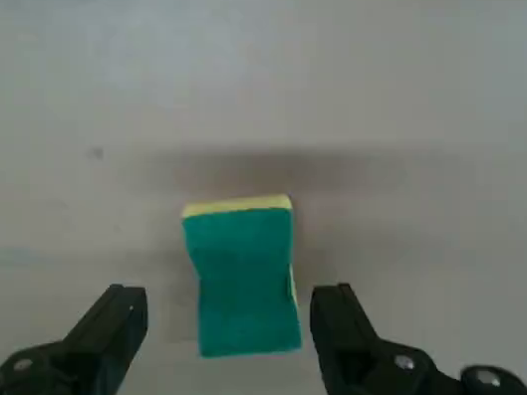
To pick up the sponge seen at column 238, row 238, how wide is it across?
5.8 cm

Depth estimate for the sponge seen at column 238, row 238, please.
23.6 cm

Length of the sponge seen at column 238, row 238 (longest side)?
10.0 cm

